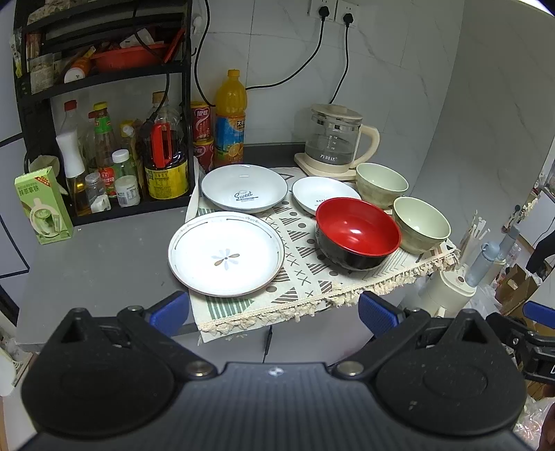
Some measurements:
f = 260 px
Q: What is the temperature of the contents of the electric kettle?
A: The temperature of the kettle's contents cannot be determined from the photo.
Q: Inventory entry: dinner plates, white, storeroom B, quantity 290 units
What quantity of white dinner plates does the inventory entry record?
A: The inventory entry records a quantity of 290 units.
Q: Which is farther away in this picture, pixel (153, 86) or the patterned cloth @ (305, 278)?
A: pixel (153, 86)
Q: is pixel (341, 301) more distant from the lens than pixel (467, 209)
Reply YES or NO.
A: NO
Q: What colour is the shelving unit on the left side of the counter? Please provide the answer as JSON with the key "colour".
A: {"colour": "black"}
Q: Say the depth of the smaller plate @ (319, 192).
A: 67.4 centimetres
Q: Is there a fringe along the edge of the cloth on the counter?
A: Yes, there is.
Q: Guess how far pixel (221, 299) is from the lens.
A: 39.4 centimetres
